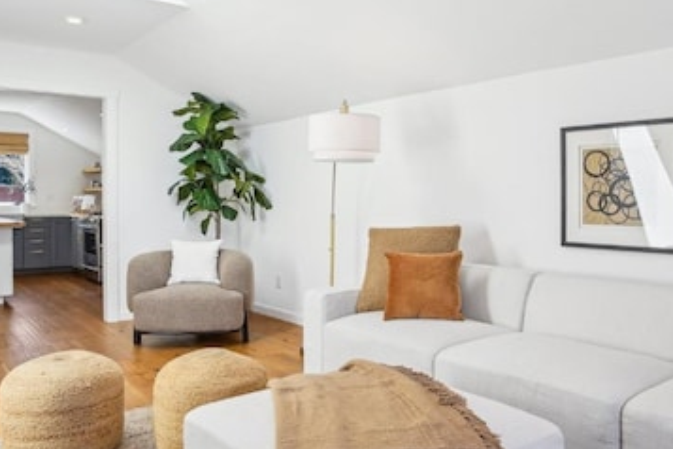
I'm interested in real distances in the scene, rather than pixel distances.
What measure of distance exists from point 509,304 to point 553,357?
72cm

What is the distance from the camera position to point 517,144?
12.1 feet

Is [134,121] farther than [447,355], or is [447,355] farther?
[134,121]

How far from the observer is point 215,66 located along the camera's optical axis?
5116 millimetres

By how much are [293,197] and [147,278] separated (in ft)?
4.50

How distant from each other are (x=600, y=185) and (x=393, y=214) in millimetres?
1621

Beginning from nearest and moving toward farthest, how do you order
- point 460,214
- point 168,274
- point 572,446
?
point 572,446 < point 460,214 < point 168,274

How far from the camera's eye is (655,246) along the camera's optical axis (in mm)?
3047

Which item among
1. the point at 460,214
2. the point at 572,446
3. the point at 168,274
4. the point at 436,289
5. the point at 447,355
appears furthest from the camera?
the point at 168,274

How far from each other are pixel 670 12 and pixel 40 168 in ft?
29.5

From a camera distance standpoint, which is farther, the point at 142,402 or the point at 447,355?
the point at 142,402

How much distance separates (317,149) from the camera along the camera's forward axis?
381 cm

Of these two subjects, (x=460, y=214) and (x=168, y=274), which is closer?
(x=460, y=214)

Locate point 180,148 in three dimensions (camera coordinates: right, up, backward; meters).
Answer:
(-1.38, 0.68, -5.68)

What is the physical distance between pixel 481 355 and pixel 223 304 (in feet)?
8.06

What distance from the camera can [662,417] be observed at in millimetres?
2098

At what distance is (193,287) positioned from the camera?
15.8 ft

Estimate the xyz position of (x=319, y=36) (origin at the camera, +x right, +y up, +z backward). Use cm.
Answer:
(-11, 120, -401)

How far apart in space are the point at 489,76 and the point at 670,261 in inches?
57.4

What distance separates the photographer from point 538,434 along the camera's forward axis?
1.93 meters

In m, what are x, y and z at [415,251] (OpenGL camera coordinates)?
(0.45, -0.15, -3.65)

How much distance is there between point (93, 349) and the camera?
4.68 metres

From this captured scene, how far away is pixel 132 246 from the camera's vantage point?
5.89 metres
